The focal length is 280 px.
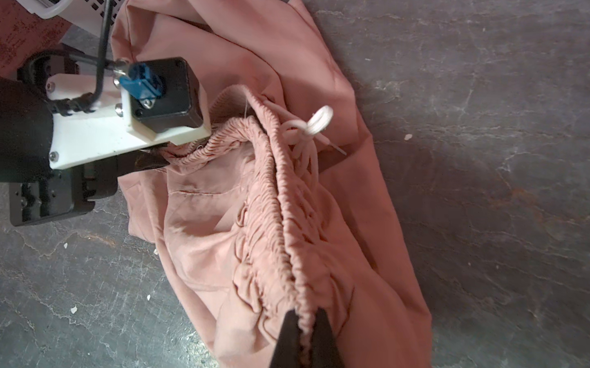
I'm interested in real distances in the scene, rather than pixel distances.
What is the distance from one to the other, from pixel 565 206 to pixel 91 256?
18.48 inches

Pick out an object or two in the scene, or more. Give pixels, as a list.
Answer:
- white drawstring (313, 127)
- gathered waistband (277, 205)

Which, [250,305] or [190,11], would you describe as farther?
[190,11]

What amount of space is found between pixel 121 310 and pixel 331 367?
31.2cm

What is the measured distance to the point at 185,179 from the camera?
0.244m

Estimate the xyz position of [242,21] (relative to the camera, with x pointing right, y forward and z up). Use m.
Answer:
(-0.056, 0.285, 0.162)

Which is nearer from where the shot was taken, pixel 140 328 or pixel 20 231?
pixel 140 328

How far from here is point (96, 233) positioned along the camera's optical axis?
1.132 feet

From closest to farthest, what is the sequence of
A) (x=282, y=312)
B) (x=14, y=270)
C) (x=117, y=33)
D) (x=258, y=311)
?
(x=282, y=312) → (x=258, y=311) → (x=117, y=33) → (x=14, y=270)

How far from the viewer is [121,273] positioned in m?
0.315

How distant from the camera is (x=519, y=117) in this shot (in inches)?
9.11

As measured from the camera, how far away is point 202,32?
30.6cm

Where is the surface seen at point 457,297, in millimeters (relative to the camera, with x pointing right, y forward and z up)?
(122, 210, -80)

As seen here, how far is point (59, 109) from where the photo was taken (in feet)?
0.535

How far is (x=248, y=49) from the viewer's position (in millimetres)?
288

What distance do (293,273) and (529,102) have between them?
0.262m

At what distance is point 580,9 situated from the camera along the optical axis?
241 mm

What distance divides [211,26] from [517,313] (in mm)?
363
